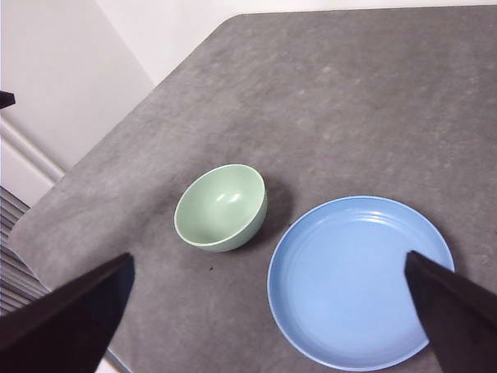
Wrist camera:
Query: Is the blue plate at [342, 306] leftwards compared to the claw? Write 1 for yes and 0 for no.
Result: 0
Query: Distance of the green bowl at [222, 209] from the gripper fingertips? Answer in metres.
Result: About 0.436 m.
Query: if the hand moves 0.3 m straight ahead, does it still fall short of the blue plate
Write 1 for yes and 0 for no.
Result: 0
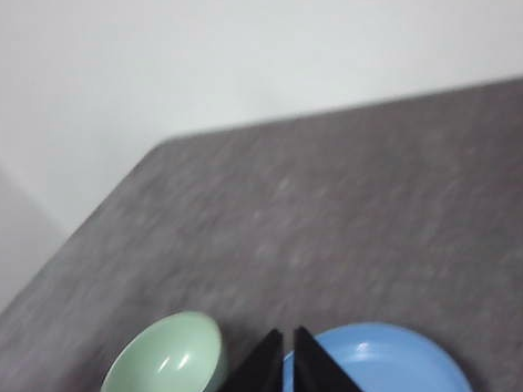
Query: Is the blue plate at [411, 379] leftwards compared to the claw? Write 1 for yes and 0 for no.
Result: 0
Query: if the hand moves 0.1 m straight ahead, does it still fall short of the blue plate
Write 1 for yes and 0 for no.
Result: 1
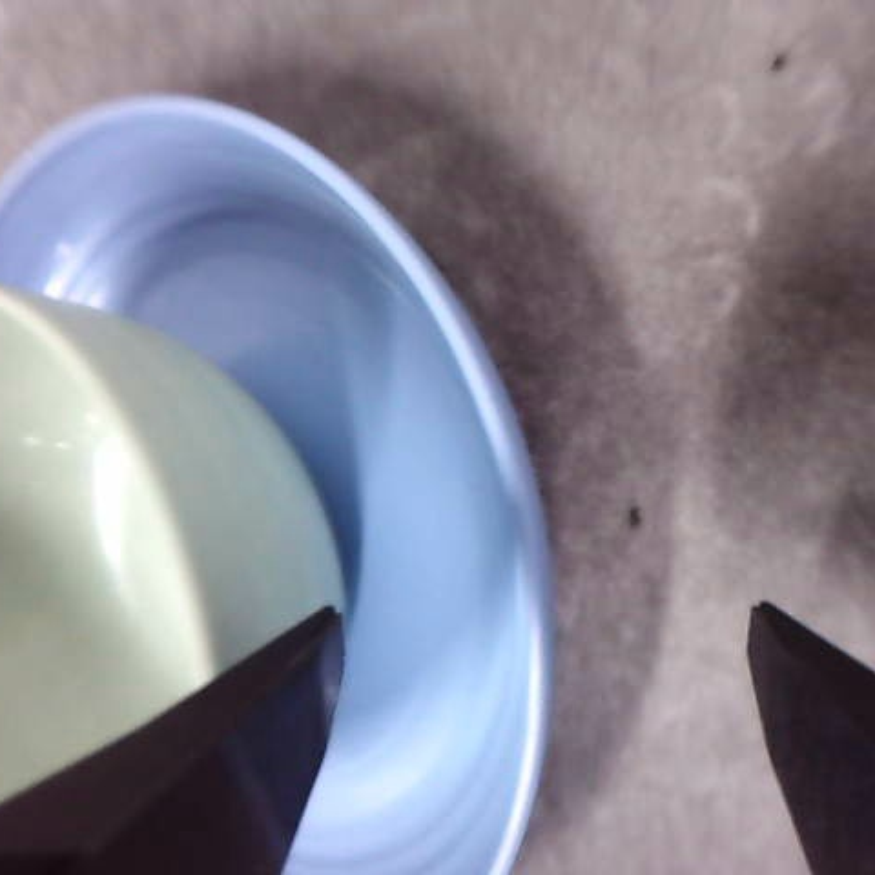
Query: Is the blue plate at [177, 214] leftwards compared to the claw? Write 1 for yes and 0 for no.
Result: 1
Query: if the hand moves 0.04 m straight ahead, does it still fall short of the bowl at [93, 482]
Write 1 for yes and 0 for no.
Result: 1
